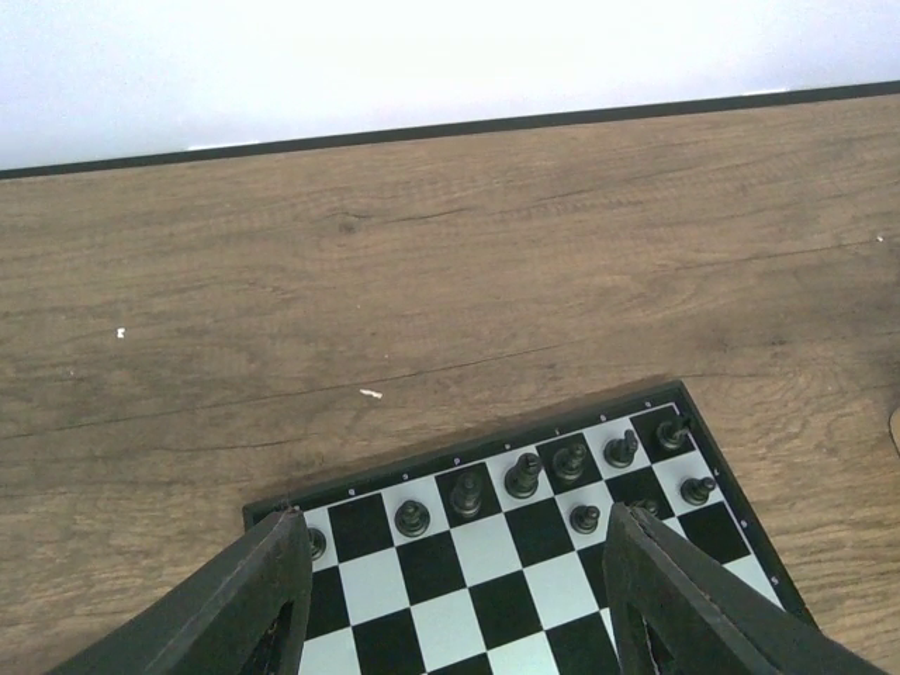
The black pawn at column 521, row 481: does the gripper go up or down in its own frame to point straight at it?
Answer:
Down
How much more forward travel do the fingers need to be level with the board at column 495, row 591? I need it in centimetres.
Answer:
13.8 cm
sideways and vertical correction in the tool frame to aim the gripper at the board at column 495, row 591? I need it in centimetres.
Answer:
Right by 2.1 cm, down by 17.2 cm
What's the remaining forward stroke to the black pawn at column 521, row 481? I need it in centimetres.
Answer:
17.2 cm
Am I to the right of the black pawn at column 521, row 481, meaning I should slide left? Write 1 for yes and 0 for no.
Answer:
0
